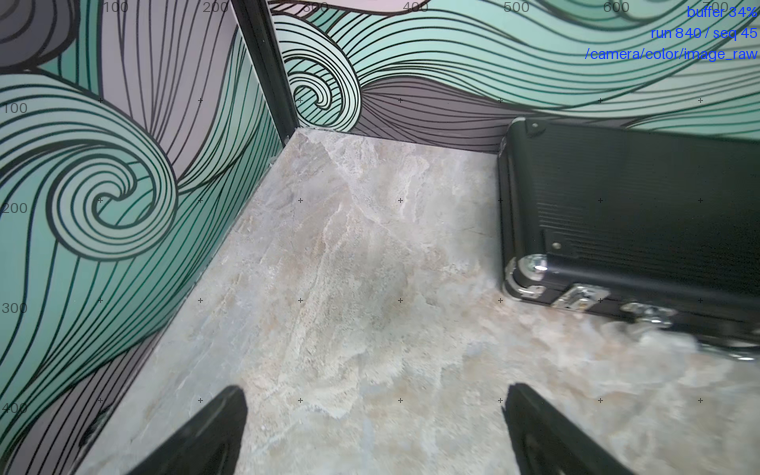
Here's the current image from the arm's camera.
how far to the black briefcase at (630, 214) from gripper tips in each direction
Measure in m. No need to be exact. Right by 0.23 metres, up by 0.00 metres and forward by 0.16 metres.
